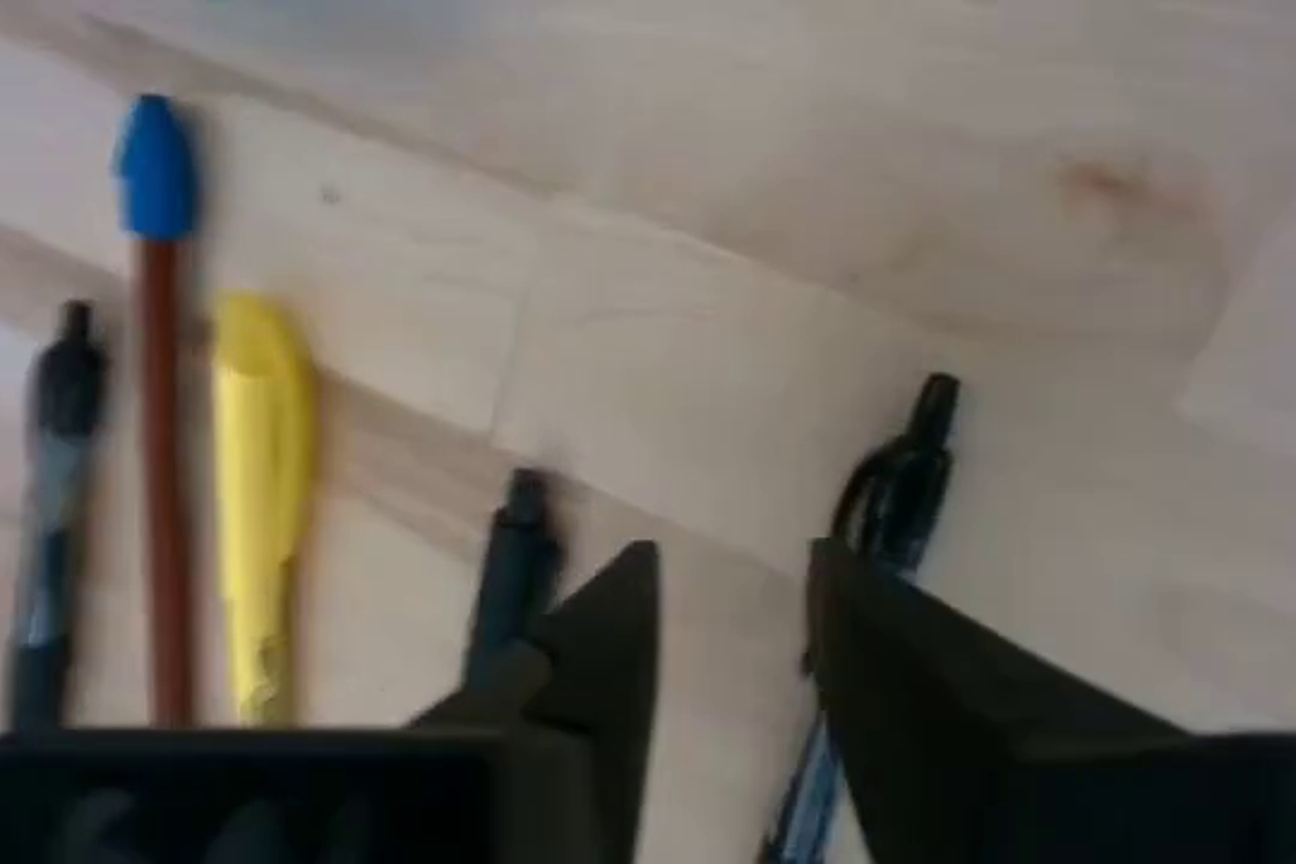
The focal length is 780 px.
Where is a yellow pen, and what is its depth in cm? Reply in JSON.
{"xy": [265, 411], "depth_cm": 14.1}
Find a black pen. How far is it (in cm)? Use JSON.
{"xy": [68, 370], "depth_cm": 16.0}
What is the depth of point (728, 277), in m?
0.12
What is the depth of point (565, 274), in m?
0.12
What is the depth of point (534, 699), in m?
0.06
